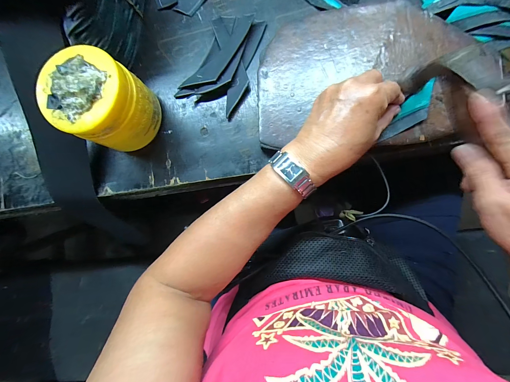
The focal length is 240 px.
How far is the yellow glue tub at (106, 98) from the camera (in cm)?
27.5
